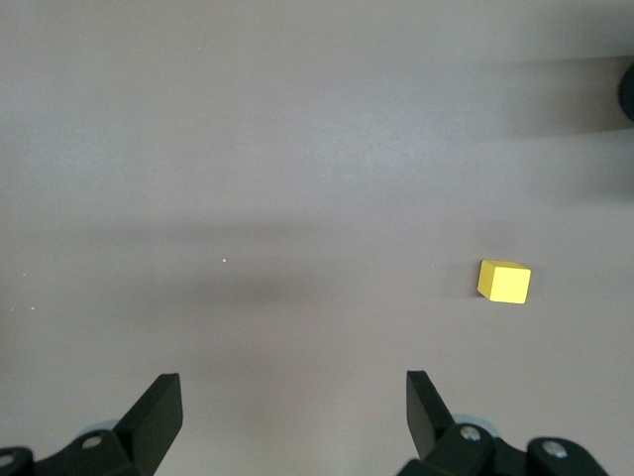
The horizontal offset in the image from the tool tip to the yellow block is 270 millimeters right.
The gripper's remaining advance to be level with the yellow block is 356 millimeters.
